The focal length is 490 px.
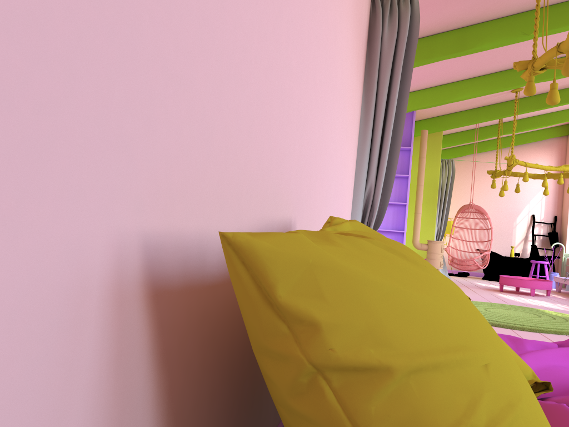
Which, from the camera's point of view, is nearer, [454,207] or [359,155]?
[359,155]

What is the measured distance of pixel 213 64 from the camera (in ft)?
2.83

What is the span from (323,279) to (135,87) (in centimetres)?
34

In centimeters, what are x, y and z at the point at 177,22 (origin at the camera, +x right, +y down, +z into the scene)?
(-16, -29, 72)

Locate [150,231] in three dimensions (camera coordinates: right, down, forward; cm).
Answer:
(-19, 2, 69)

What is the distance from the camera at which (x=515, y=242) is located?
42.3 ft

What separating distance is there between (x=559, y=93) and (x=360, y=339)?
991cm

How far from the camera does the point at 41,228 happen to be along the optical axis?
47 centimetres

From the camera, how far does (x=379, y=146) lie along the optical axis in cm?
384

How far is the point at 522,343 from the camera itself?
1.97 m

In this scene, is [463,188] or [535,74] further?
[463,188]

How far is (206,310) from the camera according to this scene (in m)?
0.93

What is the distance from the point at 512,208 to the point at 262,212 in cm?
1315

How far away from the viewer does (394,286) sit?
712 mm

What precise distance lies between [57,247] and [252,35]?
2.38 feet

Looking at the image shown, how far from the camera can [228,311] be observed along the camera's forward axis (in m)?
1.05

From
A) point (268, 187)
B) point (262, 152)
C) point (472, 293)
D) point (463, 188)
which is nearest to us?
point (262, 152)

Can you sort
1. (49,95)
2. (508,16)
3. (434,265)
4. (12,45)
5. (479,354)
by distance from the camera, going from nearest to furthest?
(12,45) < (49,95) < (479,354) < (508,16) < (434,265)

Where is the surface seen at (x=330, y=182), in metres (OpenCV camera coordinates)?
(0.23, -0.19, 2.46)

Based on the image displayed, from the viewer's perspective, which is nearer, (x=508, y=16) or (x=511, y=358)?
(x=511, y=358)

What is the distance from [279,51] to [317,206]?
36.4 inches

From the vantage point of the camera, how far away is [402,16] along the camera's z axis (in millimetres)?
3879

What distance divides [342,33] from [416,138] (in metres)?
8.32
